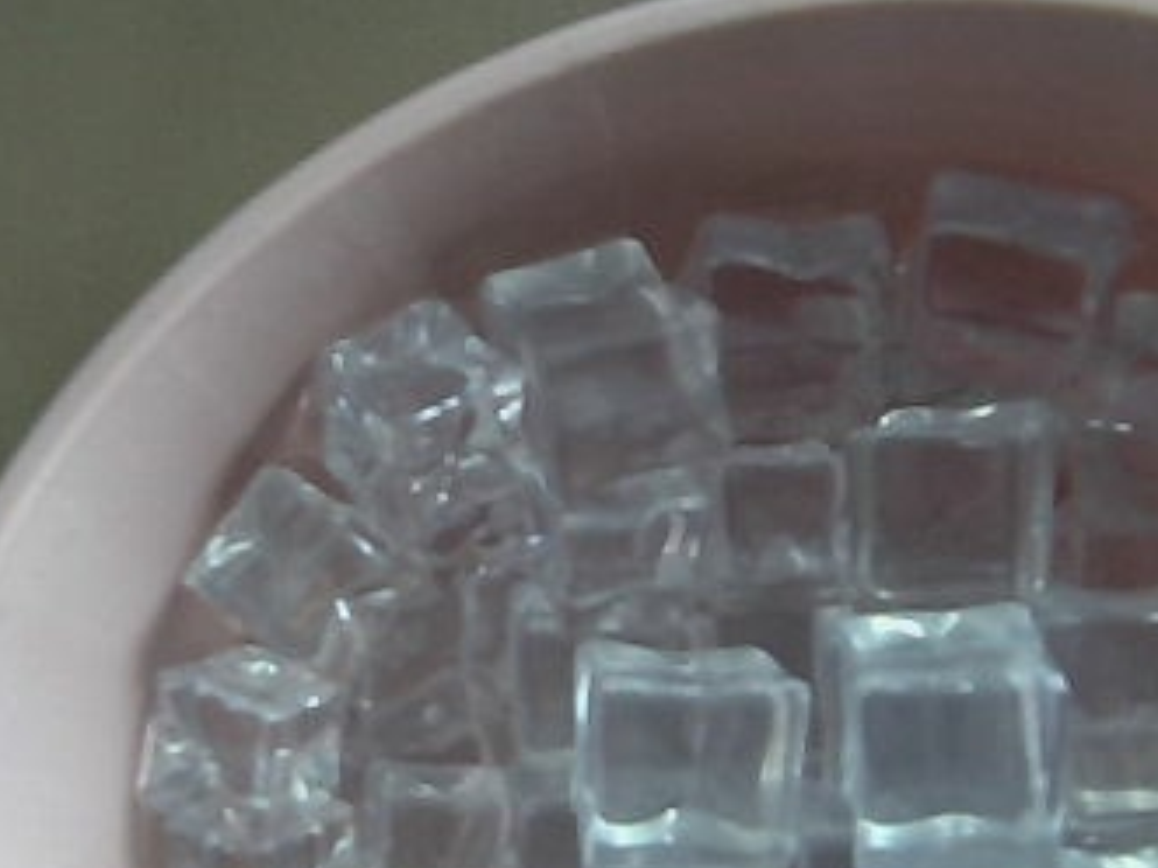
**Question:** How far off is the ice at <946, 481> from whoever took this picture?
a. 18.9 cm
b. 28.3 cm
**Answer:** a

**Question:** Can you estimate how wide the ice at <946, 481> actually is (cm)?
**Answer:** 2.3 cm.

